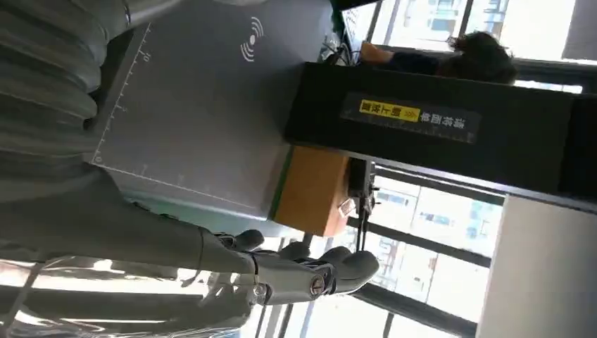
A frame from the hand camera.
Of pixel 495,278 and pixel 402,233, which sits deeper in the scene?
pixel 402,233
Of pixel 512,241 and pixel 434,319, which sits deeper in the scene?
pixel 434,319
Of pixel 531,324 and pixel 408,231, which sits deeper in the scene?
pixel 408,231
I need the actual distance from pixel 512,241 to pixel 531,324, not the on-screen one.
around 61 cm
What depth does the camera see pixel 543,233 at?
around 228 cm
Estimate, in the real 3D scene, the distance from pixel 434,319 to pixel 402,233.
around 83 cm
